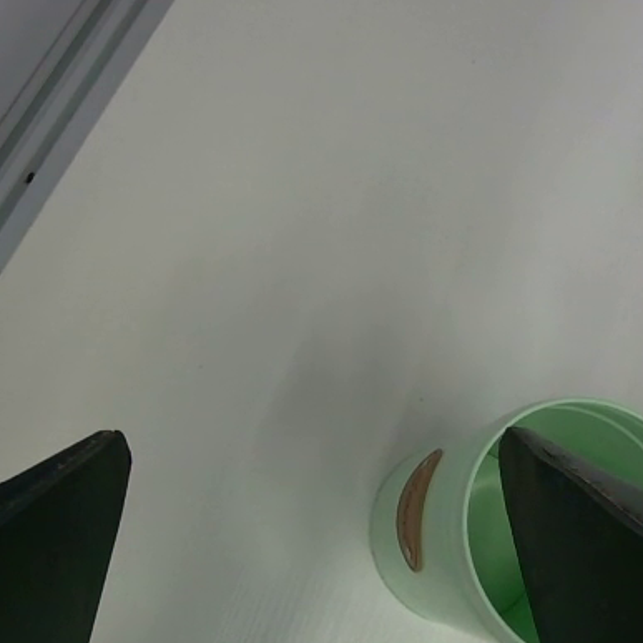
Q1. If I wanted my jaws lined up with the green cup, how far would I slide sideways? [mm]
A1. 53 to the right

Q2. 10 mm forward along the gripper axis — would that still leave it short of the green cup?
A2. yep

